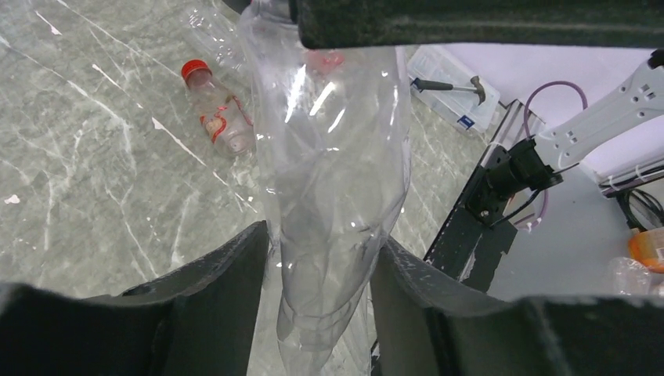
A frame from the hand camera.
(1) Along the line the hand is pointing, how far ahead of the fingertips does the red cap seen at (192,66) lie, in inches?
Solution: 14.1in
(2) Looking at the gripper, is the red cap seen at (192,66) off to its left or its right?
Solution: left
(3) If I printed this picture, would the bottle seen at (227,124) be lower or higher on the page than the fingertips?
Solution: higher
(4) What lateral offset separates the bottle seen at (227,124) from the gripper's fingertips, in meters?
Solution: left 0.133m
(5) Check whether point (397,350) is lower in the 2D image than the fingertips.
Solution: yep
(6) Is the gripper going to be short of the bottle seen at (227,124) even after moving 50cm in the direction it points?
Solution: nope
